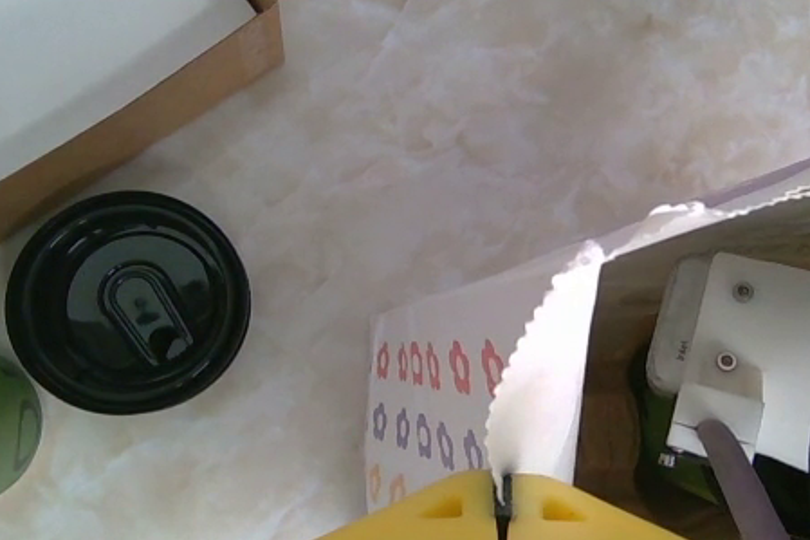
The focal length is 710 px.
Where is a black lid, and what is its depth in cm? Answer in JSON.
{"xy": [127, 297], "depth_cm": 29.9}
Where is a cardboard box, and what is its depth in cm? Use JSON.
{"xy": [248, 53], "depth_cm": 31.4}
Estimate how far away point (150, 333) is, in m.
0.299
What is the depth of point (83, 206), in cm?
28.5
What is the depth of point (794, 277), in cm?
19.2
